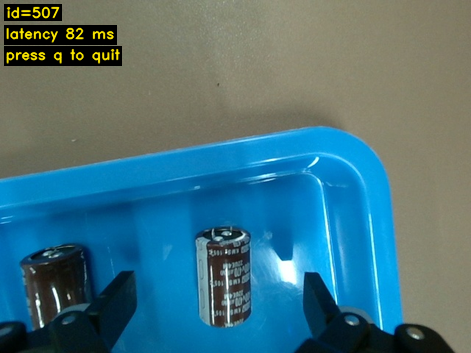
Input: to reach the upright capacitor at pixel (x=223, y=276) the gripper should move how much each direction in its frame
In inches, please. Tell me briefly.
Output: 0.1 in to the right, 0.6 in up and 0.7 in back in the hand's frame.
